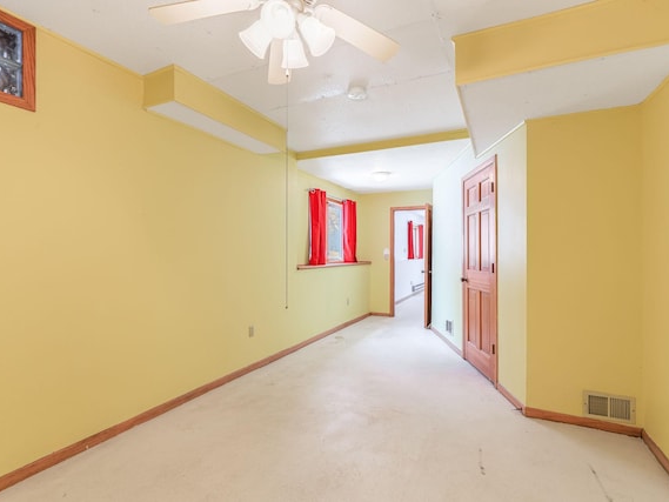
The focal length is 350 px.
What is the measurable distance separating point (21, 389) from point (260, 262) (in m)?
2.12

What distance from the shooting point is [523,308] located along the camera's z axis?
8.25ft

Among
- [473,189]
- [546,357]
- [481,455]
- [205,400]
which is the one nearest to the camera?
[481,455]

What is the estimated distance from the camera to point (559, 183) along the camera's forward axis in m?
2.38

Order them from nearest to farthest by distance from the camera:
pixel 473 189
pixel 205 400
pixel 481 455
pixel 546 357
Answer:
pixel 481 455 → pixel 546 357 → pixel 205 400 → pixel 473 189

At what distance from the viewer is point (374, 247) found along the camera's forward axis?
6441 millimetres

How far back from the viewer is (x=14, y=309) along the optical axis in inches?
73.9

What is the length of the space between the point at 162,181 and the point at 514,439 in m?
3.04

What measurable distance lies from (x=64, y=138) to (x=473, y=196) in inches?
134

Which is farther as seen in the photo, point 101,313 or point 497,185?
point 497,185

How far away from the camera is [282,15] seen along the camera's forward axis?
136cm

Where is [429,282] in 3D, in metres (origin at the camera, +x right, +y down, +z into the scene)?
(1.51, 0.50, 5.44)

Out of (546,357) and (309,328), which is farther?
(309,328)

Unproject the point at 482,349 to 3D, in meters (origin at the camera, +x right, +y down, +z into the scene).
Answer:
(1.47, 0.98, 3.38)

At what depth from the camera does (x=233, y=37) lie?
2028mm

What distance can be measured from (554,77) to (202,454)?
9.68 ft

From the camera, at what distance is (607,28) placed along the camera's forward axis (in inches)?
63.8

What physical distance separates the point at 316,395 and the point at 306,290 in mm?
1770

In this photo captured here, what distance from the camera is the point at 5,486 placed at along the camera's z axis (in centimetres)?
182

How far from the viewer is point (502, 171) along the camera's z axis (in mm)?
2887

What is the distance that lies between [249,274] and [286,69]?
219cm

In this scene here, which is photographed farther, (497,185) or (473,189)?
(473,189)

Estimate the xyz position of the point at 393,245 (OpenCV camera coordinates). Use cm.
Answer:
(107, -11, 625)
